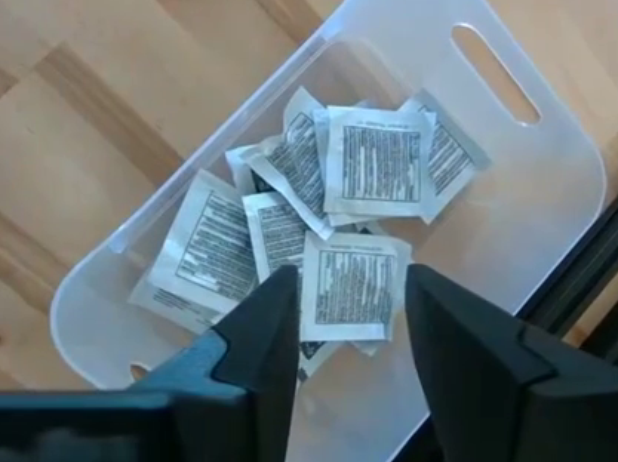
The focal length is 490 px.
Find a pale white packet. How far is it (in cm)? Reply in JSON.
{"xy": [354, 271], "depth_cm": 23.6}
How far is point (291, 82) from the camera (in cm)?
24.7
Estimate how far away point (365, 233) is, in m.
0.24
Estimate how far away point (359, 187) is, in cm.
23.1
